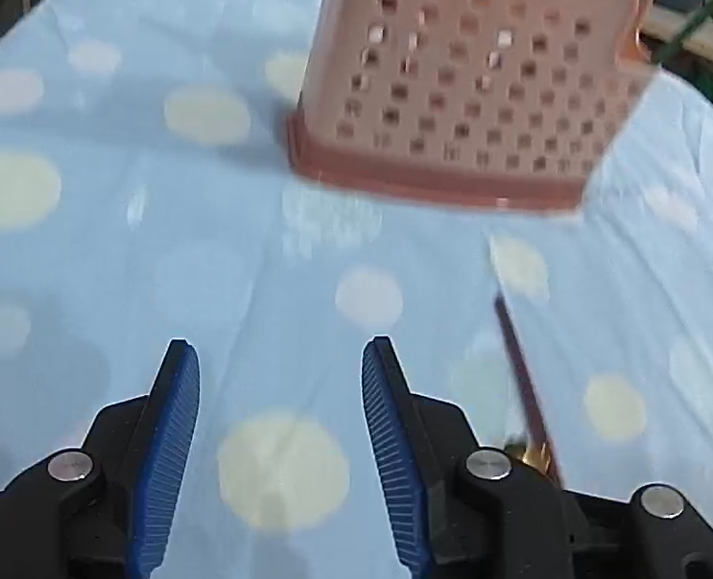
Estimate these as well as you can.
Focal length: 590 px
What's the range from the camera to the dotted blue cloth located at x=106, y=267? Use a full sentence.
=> In this image, the depth of the dotted blue cloth located at x=106, y=267 is roughly 22.9 centimeters.
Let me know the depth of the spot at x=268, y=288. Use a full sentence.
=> From the viewpoint of this photo, the spot at x=268, y=288 is 24.7 centimeters away.
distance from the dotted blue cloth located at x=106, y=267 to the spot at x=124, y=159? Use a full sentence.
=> From the dotted blue cloth located at x=106, y=267 to the spot at x=124, y=159 it is 7.0 centimeters.
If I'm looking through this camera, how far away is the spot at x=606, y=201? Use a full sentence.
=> The distance between the lens and the spot at x=606, y=201 is 36.1 centimeters.
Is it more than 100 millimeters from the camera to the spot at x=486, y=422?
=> Yes.
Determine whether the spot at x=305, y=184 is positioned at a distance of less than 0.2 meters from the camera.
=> No.
